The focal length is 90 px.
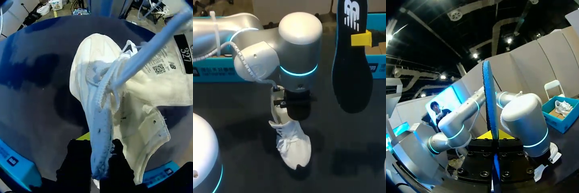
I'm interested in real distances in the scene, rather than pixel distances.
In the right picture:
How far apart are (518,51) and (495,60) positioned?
0.659 meters

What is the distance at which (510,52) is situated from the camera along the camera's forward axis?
1.808 meters

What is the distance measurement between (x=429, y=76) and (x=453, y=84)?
11.924 ft

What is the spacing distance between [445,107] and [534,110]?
2154 millimetres

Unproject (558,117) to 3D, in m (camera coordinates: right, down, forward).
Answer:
(0.721, 0.204, 0.548)

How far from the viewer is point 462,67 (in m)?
5.012

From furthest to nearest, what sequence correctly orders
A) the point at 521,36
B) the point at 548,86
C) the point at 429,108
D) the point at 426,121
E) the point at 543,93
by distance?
the point at 521,36
the point at 426,121
the point at 429,108
the point at 543,93
the point at 548,86

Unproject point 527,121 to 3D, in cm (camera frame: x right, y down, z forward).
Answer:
(8.9, 5.1, 14.7)

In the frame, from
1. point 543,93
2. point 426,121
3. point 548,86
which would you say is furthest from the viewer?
point 426,121

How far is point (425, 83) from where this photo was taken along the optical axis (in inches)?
180.70

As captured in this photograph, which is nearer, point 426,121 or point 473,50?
point 426,121

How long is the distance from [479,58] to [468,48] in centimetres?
108.2

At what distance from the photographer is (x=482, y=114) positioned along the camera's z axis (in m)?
2.188

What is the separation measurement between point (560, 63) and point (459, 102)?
8.691ft

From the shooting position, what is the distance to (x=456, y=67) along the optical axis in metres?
5.179

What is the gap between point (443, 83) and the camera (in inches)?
201.36

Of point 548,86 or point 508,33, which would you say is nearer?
point 548,86

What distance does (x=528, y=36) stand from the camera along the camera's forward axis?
11.911 feet

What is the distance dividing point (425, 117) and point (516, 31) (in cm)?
645.4

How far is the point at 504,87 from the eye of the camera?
1.715m

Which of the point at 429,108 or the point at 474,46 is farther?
the point at 474,46

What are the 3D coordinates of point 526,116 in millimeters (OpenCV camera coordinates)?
(84, 40, 146)

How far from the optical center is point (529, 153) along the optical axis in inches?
6.89
